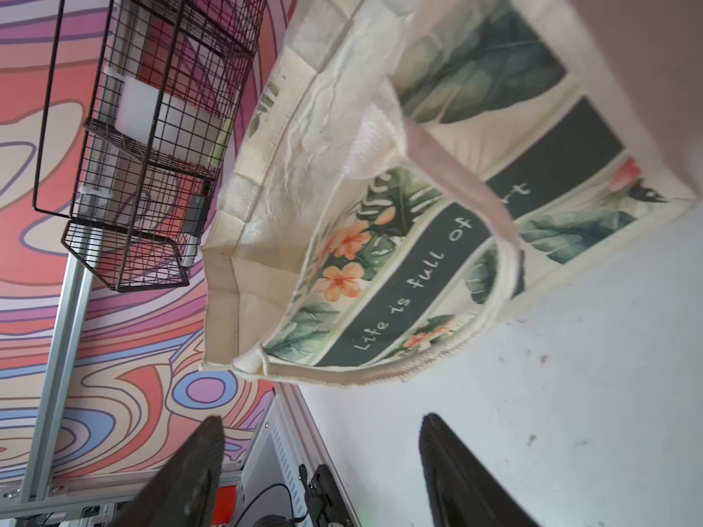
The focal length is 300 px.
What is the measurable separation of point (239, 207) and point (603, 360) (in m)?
0.326

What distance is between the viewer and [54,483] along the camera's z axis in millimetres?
465

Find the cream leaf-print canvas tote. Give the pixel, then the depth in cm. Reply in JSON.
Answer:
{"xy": [441, 229], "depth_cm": 22.1}

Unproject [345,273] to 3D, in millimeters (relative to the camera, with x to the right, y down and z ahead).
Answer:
(-6, 7, 226)

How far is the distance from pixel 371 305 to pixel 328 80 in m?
0.173

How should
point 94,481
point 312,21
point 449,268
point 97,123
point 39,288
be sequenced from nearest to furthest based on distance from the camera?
1. point 312,21
2. point 449,268
3. point 97,123
4. point 39,288
5. point 94,481

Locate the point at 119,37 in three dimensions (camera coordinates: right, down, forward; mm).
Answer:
(-248, -226, 289)

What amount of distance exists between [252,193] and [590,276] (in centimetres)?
30.0

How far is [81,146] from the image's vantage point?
1.069 feet

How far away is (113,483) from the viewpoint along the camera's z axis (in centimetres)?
51.8

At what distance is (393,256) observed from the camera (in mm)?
223

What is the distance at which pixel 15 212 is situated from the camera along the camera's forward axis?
0.318 meters

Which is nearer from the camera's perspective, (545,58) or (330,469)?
(545,58)

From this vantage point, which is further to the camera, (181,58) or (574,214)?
(181,58)

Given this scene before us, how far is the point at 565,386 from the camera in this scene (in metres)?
0.259

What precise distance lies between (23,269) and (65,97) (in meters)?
0.215

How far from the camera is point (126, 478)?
532mm

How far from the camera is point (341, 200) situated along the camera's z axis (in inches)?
5.46
